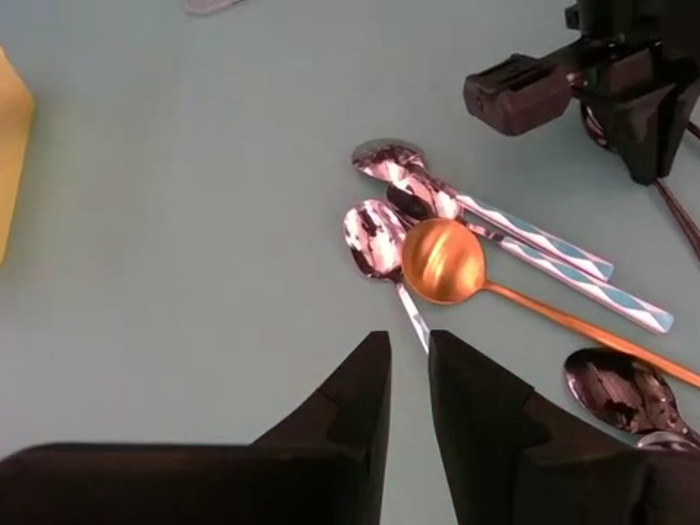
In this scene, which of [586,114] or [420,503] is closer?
[420,503]

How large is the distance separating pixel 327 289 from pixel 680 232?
0.687ft

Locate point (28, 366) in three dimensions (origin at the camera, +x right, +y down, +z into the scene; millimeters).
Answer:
(-217, 70, 320)

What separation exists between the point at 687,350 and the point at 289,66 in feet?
1.041

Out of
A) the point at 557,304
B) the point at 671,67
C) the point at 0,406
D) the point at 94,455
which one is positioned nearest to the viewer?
the point at 94,455

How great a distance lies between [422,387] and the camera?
0.874 feet

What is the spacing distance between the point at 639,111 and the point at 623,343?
0.395ft

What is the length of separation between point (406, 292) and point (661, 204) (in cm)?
15.9

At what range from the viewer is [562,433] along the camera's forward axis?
6.0cm

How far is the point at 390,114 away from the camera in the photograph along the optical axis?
0.326 meters

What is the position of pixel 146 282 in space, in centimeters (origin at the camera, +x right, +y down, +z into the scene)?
(-13.8, 1.3, 32.4)

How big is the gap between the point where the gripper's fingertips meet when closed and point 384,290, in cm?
18.0

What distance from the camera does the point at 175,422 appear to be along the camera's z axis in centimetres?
28.9

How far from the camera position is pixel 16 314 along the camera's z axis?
0.335m

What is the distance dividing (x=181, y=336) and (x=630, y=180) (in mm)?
296

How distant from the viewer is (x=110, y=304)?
324 millimetres

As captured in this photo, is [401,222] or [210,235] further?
[210,235]

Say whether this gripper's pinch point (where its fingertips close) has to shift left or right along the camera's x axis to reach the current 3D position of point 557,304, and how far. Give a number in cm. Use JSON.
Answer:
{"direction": "right", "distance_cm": 10.6}

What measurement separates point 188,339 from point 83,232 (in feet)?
0.399

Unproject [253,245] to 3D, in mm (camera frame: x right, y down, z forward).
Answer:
(-64, -11, 316)

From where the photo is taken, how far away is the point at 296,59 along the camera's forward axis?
0.355 m

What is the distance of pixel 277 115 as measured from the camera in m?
0.343

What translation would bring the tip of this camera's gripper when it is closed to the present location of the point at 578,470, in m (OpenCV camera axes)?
(0.009, 0.000, -0.064)

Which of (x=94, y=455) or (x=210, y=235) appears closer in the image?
(x=94, y=455)

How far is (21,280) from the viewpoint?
13.52 inches

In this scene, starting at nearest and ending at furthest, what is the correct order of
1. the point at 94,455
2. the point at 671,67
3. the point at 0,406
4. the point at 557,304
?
the point at 94,455, the point at 671,67, the point at 557,304, the point at 0,406

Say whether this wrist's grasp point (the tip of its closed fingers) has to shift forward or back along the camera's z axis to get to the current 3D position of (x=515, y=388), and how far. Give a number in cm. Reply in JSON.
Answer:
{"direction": "back", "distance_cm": 3.5}
